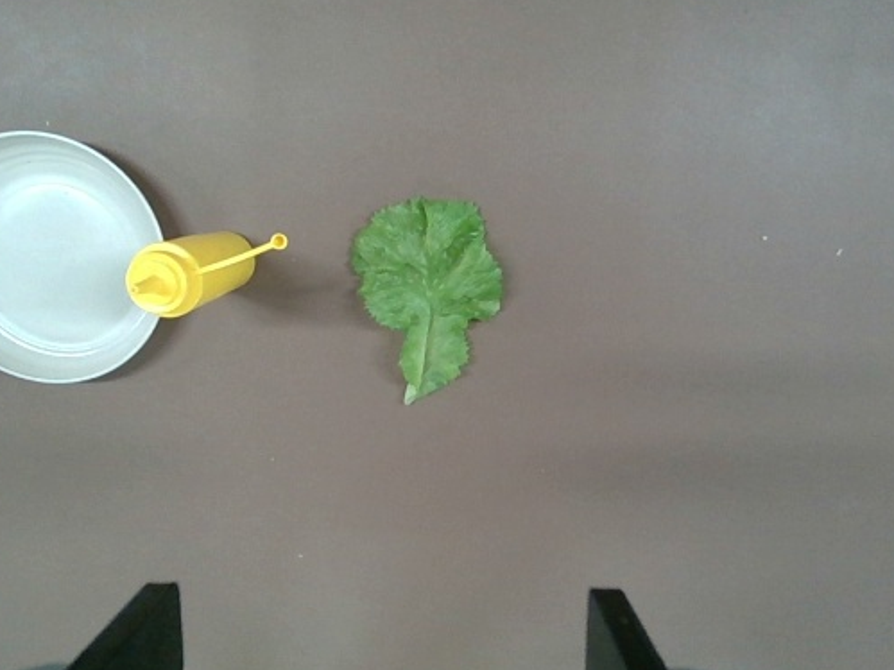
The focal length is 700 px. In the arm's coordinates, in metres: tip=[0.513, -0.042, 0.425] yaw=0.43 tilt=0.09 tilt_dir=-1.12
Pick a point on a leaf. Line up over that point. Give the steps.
Leaf: at (429, 273)
Going straight down, the gripper lands at: (416, 322)
Gap right in the picture ~ 0.011 m
Gap up in the picture ~ 0.040 m
Picture right, in the arm's axes = (cos(yaw), sin(yaw)) = (cos(0.43), sin(0.43)) = (0.909, 0.417)
Picture up, in the arm's axes = (-sin(yaw), cos(yaw)) = (-0.417, 0.909)
Move = gap right * picture right + gap up * picture up = 0.011 * (0.909, 0.417) + 0.040 * (-0.417, 0.909) = (-0.007, 0.041) m
Goal = tip + move = (0.513, -0.042) + (-0.007, 0.041) = (0.506, -0.001) m
Length of the move = sqrt((-0.007)**2 + 0.041**2) = 0.042 m
Lined up before the move (within 0.02 m)? 0.042 >= 0.02, so no
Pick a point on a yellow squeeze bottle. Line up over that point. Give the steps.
Yellow squeeze bottle: at (174, 276)
Going straight down, the gripper lands at: (416, 322)
Gap right in the picture ~ -0.143 m
Gap up in the picture ~ 0.052 m
Picture right, in the arm's axes = (cos(yaw), sin(yaw)) = (cos(0.43), sin(0.43)) = (0.909, 0.417)
Picture up, in the arm's axes = (-sin(yaw), cos(yaw)) = (-0.417, 0.909)
Move = gap right * picture right + gap up * picture up = -0.143 * (0.909, 0.417) + 0.052 * (-0.417, 0.909) = (-0.152, -0.012) m
Goal = tip + move = (0.513, -0.042) + (-0.152, -0.012) = (0.361, -0.054) m
Length of the move = sqrt((-0.152)**2 + (-0.012)**2) = 0.152 m
Lined up before the move (within 0.02 m)? 0.152 >= 0.02, so no
